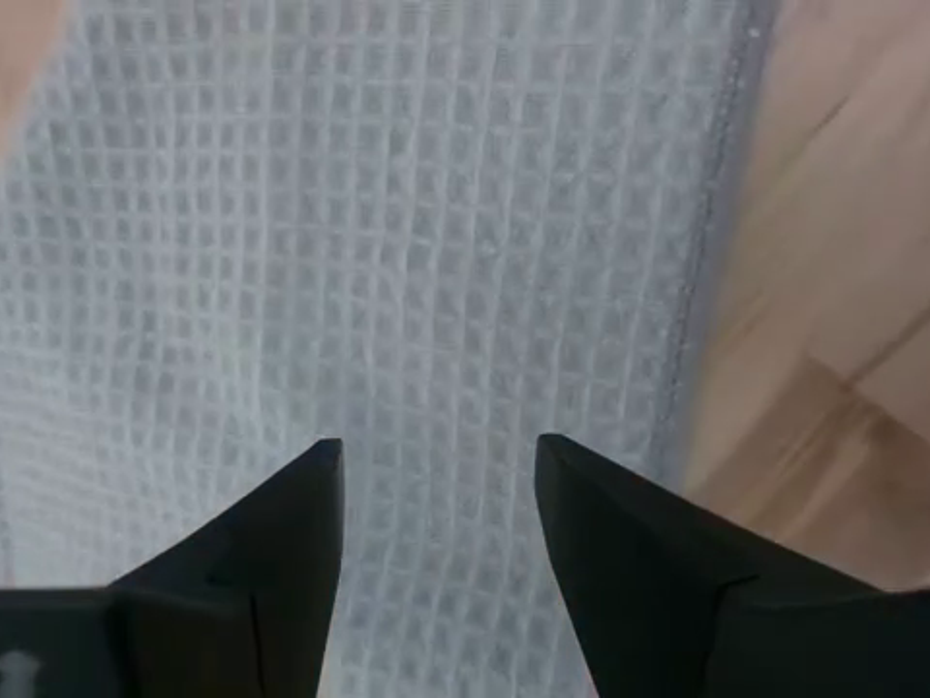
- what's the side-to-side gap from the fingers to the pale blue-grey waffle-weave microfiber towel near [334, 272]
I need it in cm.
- Roughly 2.0 cm left.
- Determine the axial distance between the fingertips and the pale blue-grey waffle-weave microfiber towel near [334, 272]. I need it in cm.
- I'd say 3.9 cm.
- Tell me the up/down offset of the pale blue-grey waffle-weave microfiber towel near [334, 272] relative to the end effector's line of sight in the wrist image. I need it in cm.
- The pale blue-grey waffle-weave microfiber towel near [334, 272] is 2.5 cm up.
